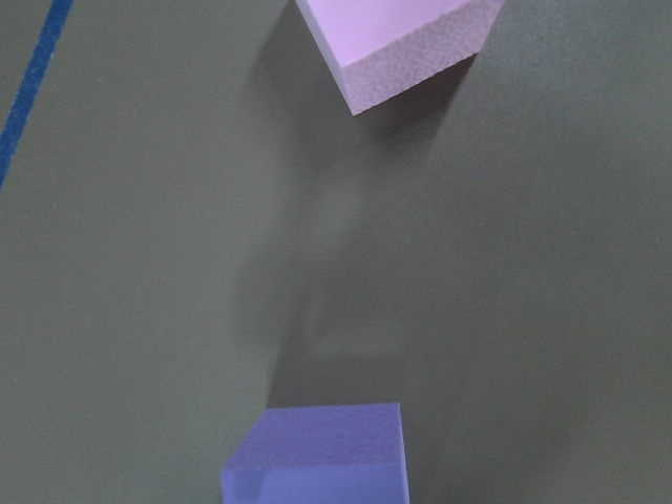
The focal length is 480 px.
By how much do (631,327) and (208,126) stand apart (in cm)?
20.5

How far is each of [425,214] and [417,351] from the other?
2.39 inches

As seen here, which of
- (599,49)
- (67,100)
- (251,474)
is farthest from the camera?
(67,100)

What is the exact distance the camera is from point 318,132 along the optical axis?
21.6 cm

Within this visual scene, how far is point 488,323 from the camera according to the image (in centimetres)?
21.2

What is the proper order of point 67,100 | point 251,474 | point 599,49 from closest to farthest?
point 251,474, point 599,49, point 67,100

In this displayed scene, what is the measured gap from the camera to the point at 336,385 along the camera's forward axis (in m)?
0.220

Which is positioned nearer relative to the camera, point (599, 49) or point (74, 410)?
point (599, 49)

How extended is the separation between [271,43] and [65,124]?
10.5cm

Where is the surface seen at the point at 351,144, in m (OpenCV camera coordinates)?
(0.007, -0.047, 0.215)

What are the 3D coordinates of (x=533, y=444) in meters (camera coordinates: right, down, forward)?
(0.086, 0.085, 0.211)

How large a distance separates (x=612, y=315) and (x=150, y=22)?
9.58 inches

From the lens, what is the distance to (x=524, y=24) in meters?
0.205

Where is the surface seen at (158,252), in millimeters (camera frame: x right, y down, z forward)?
(-83, 1, 226)

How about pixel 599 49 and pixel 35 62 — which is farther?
pixel 35 62

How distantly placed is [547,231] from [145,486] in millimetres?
220

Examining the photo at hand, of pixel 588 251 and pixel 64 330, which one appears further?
pixel 64 330

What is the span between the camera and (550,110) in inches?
8.09

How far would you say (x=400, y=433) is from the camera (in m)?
0.178

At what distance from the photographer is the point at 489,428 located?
213 millimetres

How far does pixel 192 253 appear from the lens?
22.5 centimetres

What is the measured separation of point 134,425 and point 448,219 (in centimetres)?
17.6

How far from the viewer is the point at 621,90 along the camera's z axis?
0.663 ft
